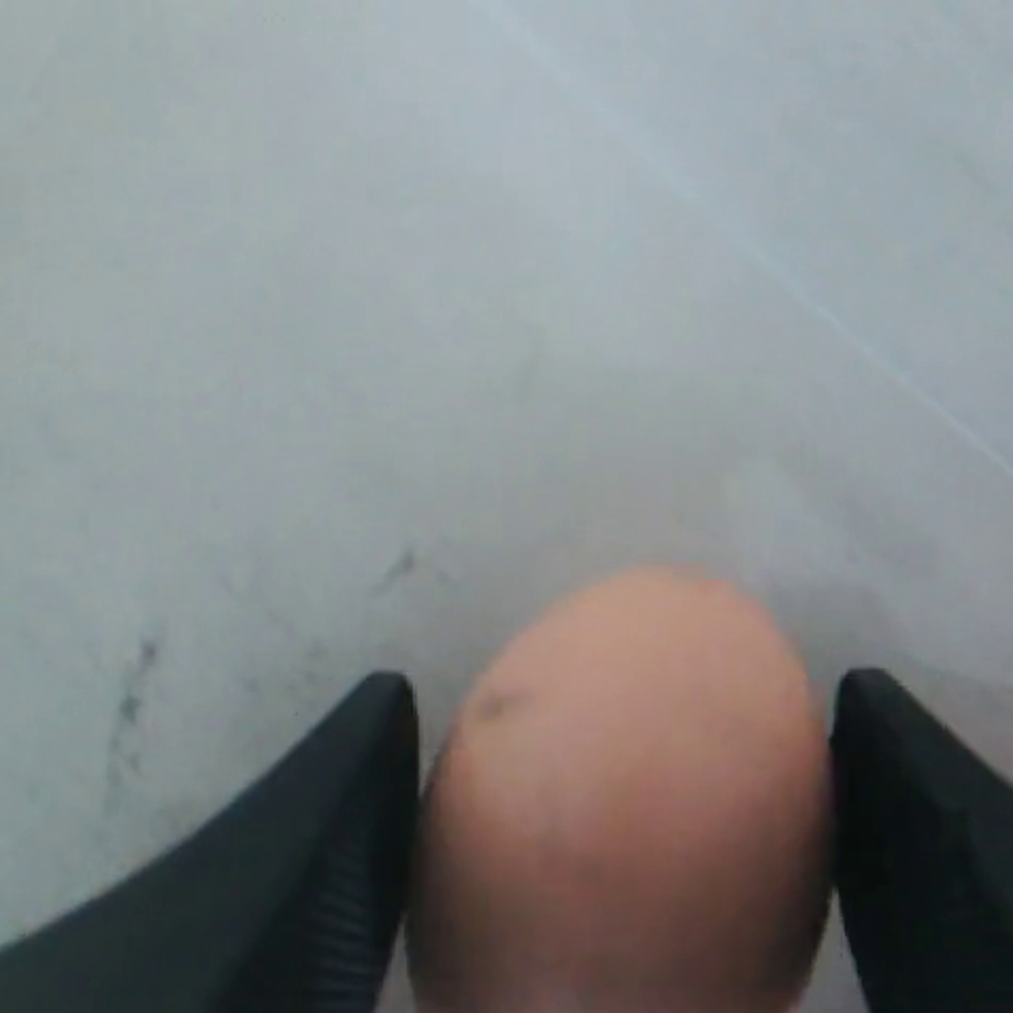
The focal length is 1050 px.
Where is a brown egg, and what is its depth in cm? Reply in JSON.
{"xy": [622, 841], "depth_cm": 9.7}
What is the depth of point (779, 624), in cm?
13.7
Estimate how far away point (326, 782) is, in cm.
9.0
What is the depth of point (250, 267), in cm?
13.8
